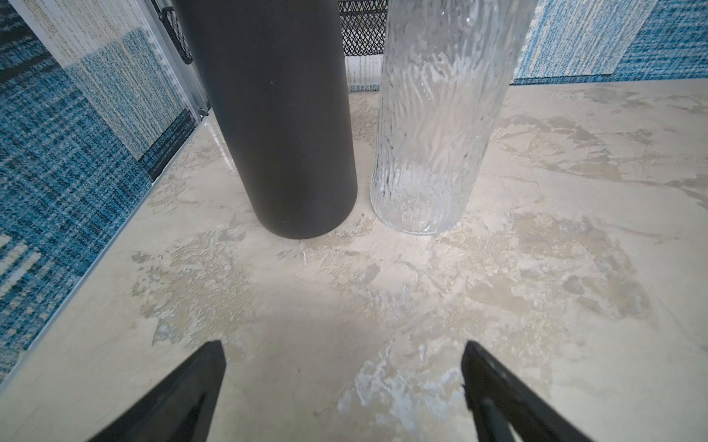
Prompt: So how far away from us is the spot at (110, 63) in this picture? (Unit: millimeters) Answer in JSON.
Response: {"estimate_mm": 295}

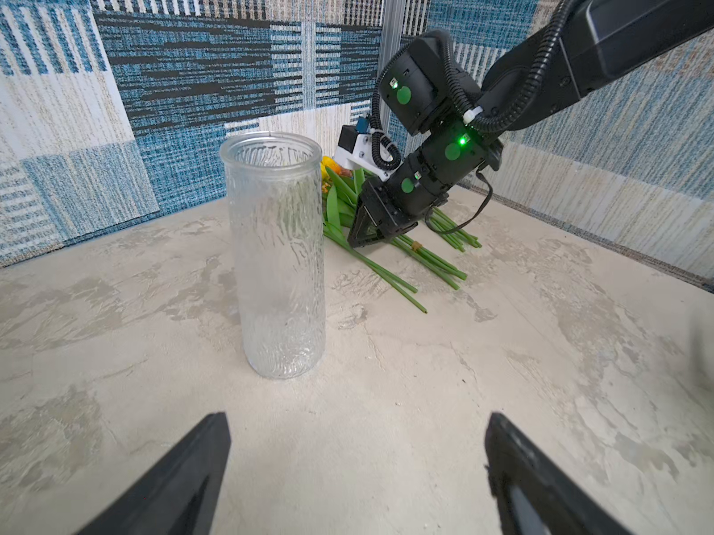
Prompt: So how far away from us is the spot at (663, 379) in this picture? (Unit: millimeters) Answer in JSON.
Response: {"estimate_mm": 339}

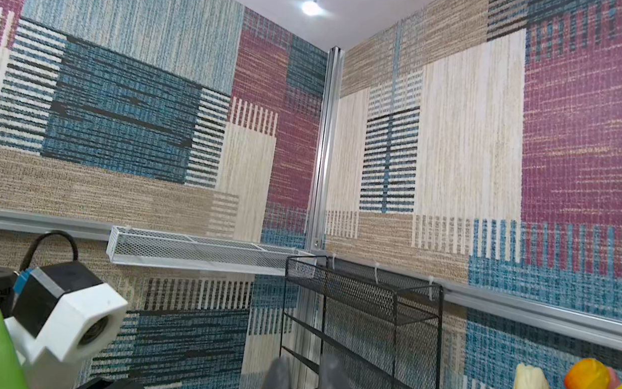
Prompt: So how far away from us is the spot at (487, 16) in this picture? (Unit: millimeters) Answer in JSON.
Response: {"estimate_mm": 623}

